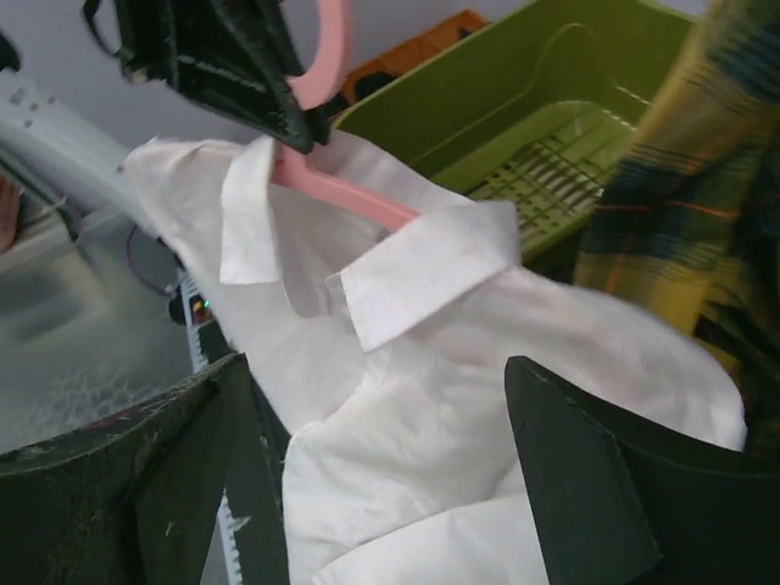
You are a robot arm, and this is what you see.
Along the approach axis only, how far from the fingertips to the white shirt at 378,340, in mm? 62
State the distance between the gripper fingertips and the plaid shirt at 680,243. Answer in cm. 20.5
